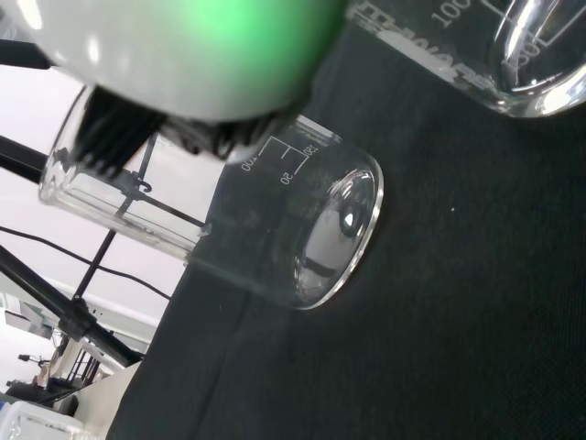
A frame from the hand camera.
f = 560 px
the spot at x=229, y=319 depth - 29.7 centimeters
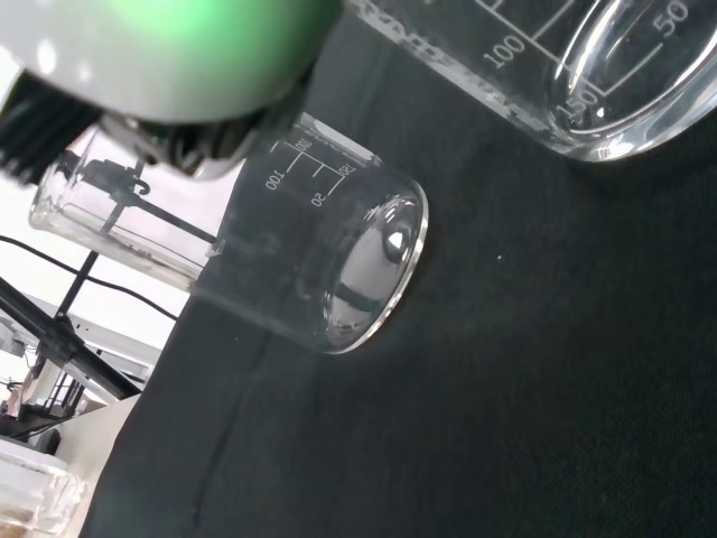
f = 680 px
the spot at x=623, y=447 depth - 11.0 centimeters
